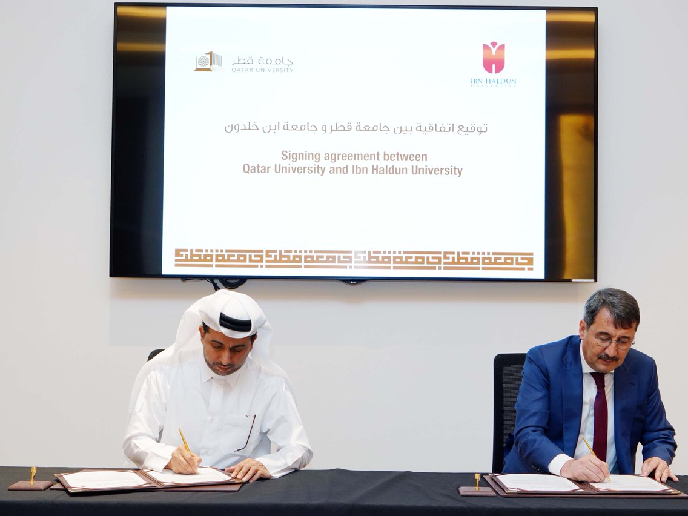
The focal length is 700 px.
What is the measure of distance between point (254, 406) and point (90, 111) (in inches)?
83.8

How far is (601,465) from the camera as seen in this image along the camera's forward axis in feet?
7.48

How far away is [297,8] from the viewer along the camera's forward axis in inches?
152

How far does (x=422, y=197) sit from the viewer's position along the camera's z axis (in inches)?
151

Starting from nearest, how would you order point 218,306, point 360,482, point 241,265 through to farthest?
1. point 360,482
2. point 218,306
3. point 241,265

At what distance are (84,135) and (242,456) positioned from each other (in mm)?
2172

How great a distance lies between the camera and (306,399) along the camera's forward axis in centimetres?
394

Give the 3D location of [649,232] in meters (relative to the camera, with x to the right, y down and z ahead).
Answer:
(1.74, -0.14, 3.95)

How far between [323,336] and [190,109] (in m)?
1.46

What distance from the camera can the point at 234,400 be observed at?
2788mm

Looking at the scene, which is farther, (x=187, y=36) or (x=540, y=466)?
(x=187, y=36)

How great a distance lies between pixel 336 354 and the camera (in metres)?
3.93

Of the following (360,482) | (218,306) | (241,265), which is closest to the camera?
(360,482)

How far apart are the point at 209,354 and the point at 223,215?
1.28 meters

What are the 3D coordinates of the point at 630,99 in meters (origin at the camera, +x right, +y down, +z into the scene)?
(1.63, -0.90, 3.95)

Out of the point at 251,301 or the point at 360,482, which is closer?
the point at 360,482

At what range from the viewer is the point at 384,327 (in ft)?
12.9

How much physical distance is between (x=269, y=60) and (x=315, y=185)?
2.42 ft

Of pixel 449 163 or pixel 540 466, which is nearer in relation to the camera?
pixel 540 466

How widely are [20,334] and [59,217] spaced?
0.69 m

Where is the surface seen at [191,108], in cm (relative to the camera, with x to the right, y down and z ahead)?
(-84, -82, 385)

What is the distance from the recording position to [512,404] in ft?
9.84

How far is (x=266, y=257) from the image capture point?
3813 mm
